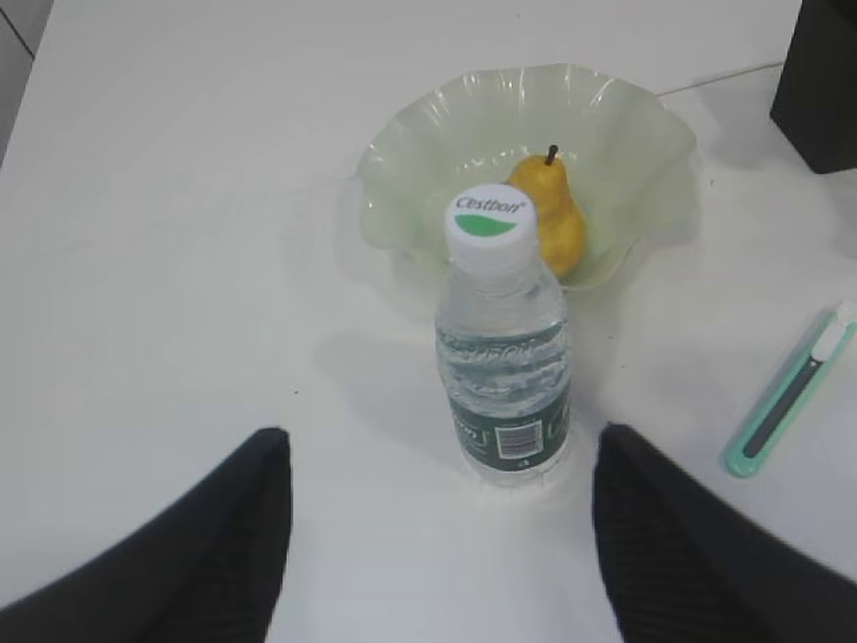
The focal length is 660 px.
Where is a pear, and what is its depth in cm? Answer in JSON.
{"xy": [555, 221], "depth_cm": 38.7}
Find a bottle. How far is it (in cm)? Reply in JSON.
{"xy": [505, 362], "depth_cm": 26.0}
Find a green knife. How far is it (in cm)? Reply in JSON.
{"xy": [789, 401], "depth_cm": 35.0}
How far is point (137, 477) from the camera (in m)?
0.390
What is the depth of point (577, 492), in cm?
34.4
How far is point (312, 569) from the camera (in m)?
0.340
